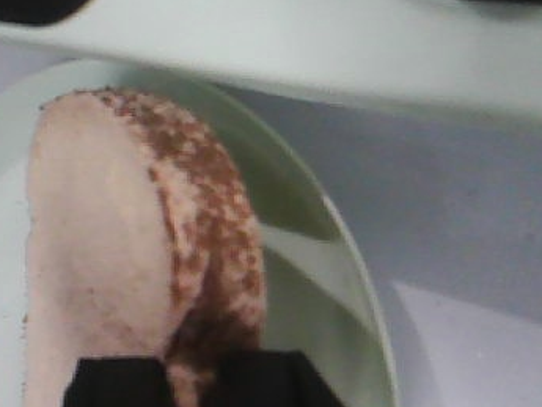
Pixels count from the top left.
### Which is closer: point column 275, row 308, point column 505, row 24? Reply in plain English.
Point column 505, row 24 is closer to the camera.

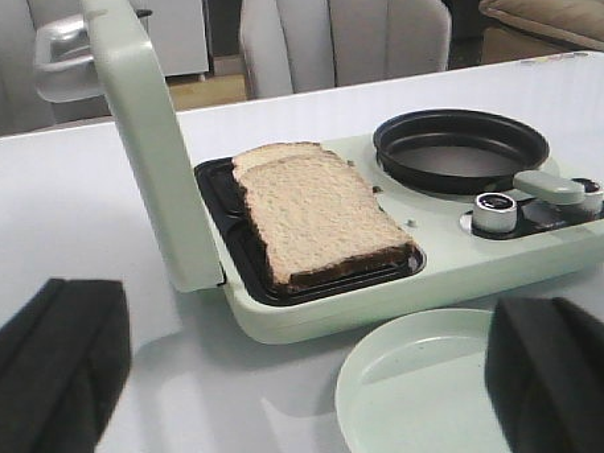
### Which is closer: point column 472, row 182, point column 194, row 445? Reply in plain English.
Point column 194, row 445 is closer to the camera.

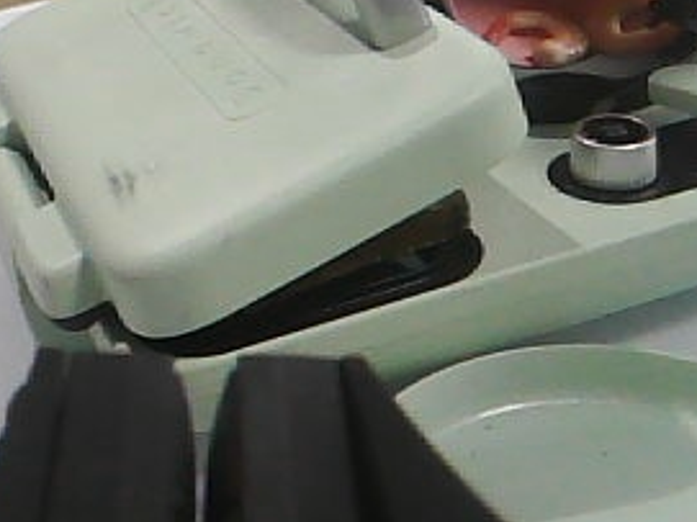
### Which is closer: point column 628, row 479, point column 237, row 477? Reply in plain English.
Point column 237, row 477 is closer to the camera.

